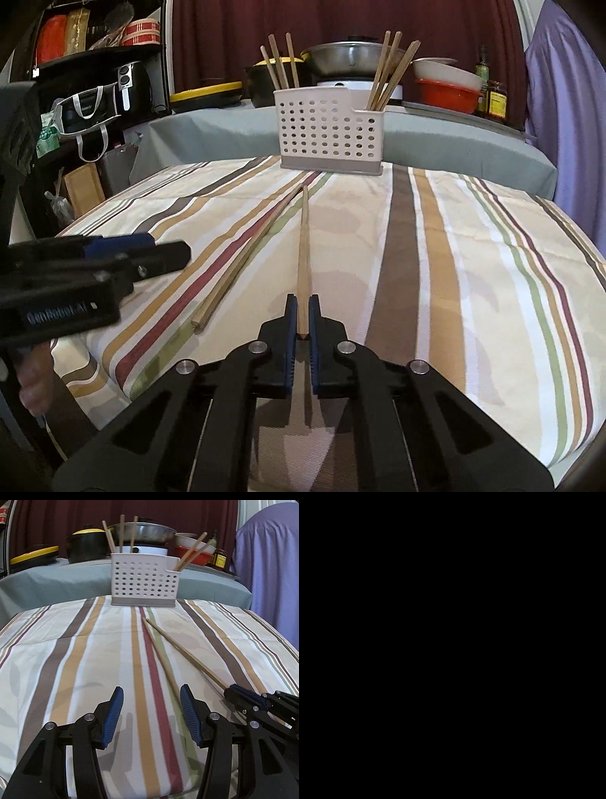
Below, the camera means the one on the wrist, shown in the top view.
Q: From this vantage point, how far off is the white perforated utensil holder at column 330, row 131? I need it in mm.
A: Around 342 mm
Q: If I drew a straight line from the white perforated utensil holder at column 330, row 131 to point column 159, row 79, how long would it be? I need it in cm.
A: Around 114.1 cm
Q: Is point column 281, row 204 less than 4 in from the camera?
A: No
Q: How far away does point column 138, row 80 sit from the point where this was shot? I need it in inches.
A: Around 26.6 in
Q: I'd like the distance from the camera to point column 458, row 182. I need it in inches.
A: Around 13.1 in
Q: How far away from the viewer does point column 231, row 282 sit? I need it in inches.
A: Around 6.5 in
